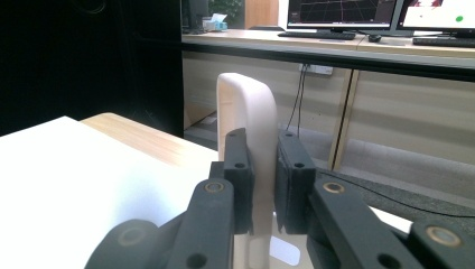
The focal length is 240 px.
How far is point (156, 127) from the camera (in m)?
1.62
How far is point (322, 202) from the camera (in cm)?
6.6
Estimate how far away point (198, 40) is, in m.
1.33
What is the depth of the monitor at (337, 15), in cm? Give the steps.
Real size: about 58.5 cm
Opposite edges: (288, 15), (392, 15)
Size in pixels = 392 - 288 = 104 px
Distance = focal length * real size / size in pixels = 240 * 58.5 / 104 = 135.0 cm
